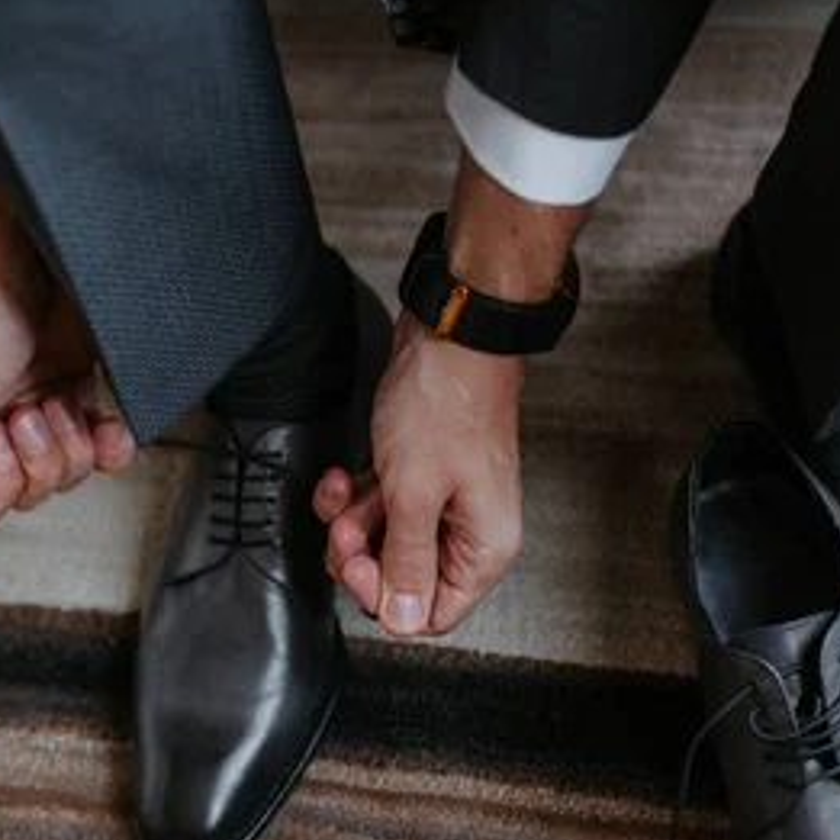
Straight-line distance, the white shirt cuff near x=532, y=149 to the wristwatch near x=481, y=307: 71 mm.
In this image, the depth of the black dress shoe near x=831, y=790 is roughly 689 mm.
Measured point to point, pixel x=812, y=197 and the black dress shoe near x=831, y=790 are 236 mm apart.
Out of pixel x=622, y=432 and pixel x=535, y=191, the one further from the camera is pixel x=622, y=432.
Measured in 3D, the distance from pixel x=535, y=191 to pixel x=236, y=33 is 127 mm.
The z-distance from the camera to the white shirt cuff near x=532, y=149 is 645 mm.
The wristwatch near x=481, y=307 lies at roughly 689 mm from the camera.
